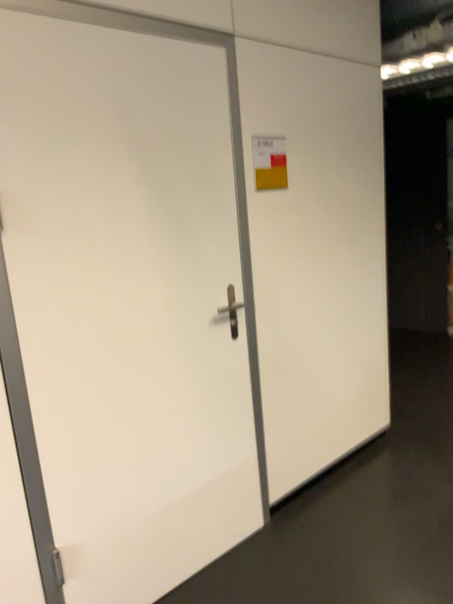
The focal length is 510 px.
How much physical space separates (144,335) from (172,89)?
2.86 ft

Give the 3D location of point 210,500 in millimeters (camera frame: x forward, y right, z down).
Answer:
(2096, -72, 822)

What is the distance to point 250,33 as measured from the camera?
2.04m

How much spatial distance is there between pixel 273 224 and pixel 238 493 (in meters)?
1.18

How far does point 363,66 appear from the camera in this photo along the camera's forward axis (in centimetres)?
259

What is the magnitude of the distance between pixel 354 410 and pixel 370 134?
1497mm

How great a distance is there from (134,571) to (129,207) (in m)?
1.30

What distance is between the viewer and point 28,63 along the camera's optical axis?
57.0 inches

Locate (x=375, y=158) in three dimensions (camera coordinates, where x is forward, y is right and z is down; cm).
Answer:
(276, 80, -77)

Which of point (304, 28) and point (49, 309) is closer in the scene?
point (49, 309)

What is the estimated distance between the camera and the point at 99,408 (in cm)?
170

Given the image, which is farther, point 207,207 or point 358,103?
point 358,103

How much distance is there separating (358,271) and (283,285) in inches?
24.9

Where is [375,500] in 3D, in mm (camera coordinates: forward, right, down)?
(2416, 700, 948)

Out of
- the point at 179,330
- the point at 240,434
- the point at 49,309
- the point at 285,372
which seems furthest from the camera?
the point at 285,372

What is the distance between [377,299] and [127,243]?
1.67 metres

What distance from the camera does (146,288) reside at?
1.80 meters

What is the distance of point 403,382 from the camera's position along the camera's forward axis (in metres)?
3.82

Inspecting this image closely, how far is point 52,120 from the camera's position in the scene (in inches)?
59.4

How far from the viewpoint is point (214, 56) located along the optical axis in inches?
75.5

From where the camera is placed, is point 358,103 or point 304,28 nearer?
point 304,28

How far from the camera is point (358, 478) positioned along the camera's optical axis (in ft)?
8.59

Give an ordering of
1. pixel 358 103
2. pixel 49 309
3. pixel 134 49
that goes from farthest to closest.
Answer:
pixel 358 103 > pixel 134 49 > pixel 49 309
